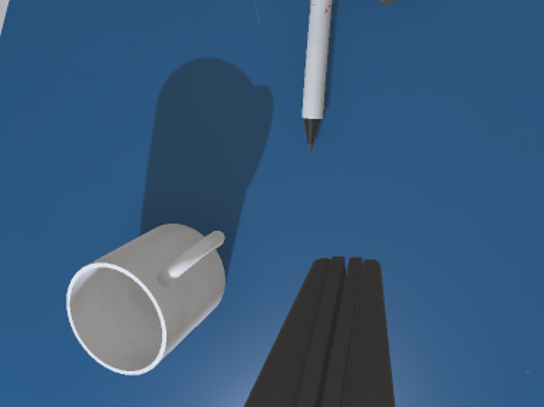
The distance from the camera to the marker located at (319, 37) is 37 cm.
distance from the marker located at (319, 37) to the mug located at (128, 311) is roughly 25 cm
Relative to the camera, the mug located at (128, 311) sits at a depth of 44 cm.
